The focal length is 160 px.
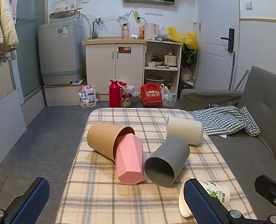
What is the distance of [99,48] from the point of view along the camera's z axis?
1.82 metres

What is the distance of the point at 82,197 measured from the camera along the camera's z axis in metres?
0.27

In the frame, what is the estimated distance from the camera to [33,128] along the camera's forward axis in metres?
1.41

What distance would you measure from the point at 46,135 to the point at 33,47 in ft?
3.58

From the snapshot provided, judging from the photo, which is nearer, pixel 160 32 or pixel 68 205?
pixel 68 205

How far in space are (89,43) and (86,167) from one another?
1774 mm

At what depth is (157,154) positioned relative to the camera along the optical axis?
30.2cm

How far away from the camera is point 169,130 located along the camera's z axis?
1.409 feet

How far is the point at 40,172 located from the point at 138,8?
89.85 inches

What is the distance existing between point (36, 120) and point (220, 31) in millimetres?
2304

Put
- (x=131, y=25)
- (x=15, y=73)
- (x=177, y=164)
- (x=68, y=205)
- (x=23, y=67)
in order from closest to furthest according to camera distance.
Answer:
(x=68, y=205), (x=177, y=164), (x=15, y=73), (x=23, y=67), (x=131, y=25)

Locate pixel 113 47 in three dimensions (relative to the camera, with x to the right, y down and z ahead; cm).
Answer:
(-27.6, -76.7, 183.7)

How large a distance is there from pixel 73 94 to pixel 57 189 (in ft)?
4.36

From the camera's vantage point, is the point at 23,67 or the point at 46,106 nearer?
the point at 23,67

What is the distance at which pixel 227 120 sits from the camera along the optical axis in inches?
38.15

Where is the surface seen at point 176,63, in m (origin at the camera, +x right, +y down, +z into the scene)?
(0.528, -0.657, 2.123)

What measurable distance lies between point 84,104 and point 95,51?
651 mm

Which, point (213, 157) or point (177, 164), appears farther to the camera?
point (213, 157)

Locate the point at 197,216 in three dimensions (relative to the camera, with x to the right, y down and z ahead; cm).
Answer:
(3.9, 6.2, 8.1)

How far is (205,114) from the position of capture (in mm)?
1074

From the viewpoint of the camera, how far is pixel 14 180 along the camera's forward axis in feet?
2.60

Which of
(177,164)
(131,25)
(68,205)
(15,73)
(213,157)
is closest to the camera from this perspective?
(68,205)

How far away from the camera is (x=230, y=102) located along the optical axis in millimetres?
1192
